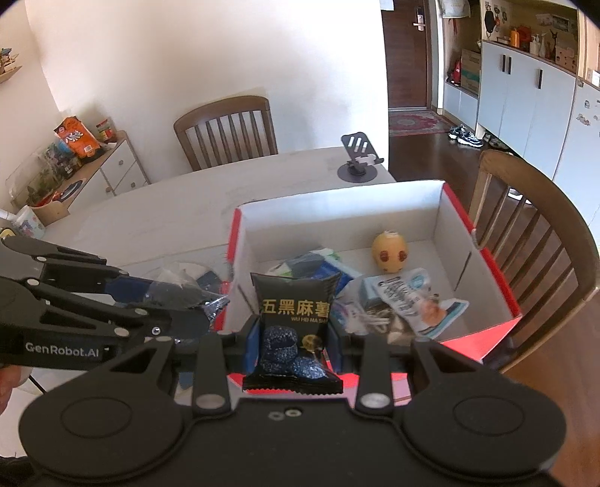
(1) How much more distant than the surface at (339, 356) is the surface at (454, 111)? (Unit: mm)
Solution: 2103 millimeters
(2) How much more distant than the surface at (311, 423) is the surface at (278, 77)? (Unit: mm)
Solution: 992 millimeters
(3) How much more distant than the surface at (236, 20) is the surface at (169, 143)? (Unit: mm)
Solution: 396 millimeters
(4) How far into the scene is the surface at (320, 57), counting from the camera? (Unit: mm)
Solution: 977 millimeters
